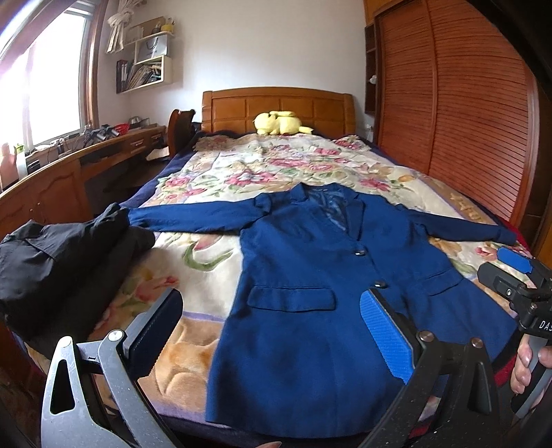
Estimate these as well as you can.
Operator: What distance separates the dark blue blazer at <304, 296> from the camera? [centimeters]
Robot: 30.8 cm
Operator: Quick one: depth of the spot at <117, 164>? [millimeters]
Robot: 1209 mm
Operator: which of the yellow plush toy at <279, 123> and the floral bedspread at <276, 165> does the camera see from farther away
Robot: the yellow plush toy
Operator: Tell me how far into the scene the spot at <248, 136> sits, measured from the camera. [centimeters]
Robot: 154.4 cm
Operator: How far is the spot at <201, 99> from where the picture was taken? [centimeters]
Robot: 164.1 cm
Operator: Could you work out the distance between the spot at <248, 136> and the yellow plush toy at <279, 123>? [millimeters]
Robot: 271 mm
